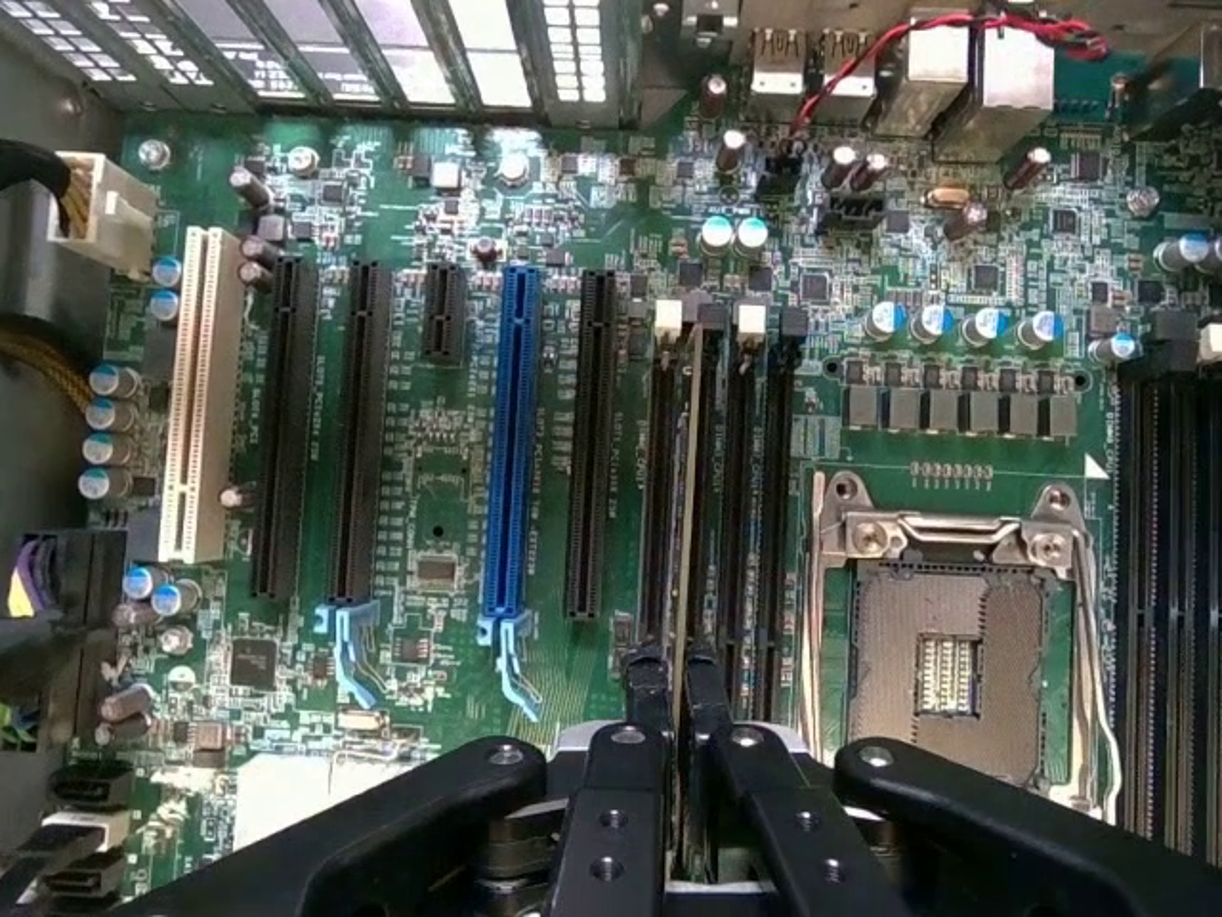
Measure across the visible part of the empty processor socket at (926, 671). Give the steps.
Physical span ~ 4.7 cm
Endpoints: (852, 669), (1035, 676)
Apparent span = sqrt((1035 - 852)**2 + (676 - 669)**2) = 183 px
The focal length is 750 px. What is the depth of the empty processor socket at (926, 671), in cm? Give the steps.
Distance = focal length * physical span / apparent span = 750 * 4.7 / 183 = 19.3 cm
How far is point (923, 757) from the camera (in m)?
0.103
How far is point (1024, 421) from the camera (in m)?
0.192
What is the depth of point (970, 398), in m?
0.193
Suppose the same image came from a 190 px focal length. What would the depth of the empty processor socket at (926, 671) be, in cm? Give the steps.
Distance = focal length * physical span / apparent span = 190 * 4.7 / 183 = 4.9 cm
